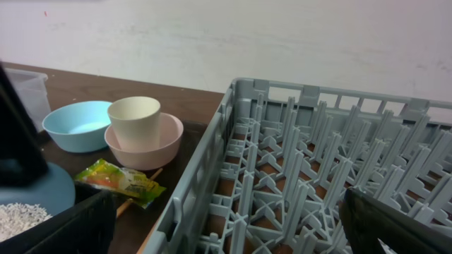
In the gripper's forward direction, the gap from the tips to the pale-pink bowl @ (x=148, y=159) measures 204 mm.
With the gripper as reference, the pale-pink bowl @ (x=148, y=159) sits to the left.
Relative to my fingers, the light-blue bowl @ (x=75, y=124) is on my left.
Measured sideways from the fingers, the position of the white cup is 142 mm to the left.
